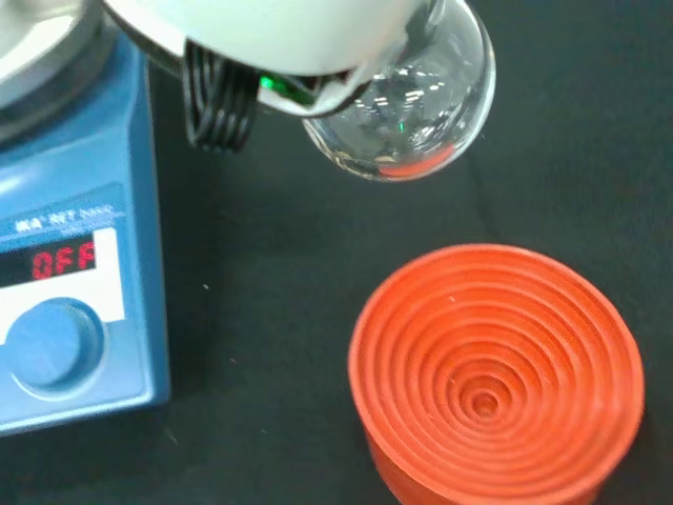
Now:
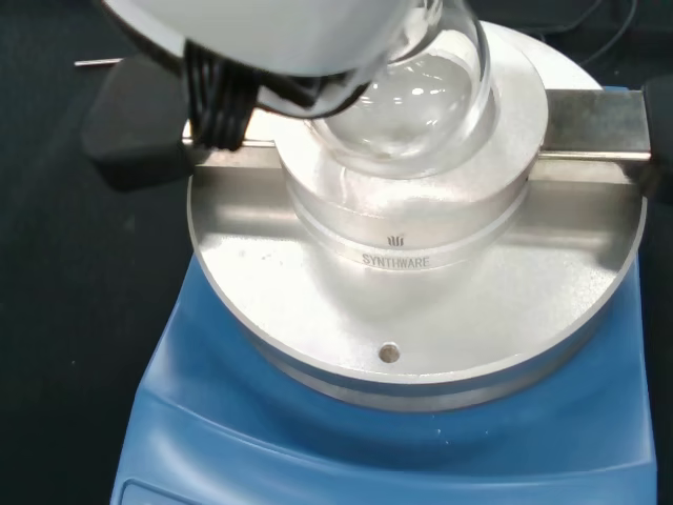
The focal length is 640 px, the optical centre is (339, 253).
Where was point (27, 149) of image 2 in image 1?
out of view
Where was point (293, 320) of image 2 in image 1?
out of view
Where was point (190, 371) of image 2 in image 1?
out of view
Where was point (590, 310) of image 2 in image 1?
[60, 37]
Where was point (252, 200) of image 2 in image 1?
out of view
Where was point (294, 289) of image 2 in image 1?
out of view
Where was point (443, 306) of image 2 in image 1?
out of view
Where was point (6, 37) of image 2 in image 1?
out of view
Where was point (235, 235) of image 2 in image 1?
out of view
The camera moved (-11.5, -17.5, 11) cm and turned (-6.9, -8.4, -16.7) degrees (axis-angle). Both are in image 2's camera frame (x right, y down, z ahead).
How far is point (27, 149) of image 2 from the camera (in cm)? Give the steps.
Same point in image 1: out of view, so can't triangulate
Estimated depth ≈ 35.0 cm
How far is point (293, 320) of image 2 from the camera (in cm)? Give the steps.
Same point in image 1: out of view, so can't triangulate
Estimated depth ≈ 18.9 cm
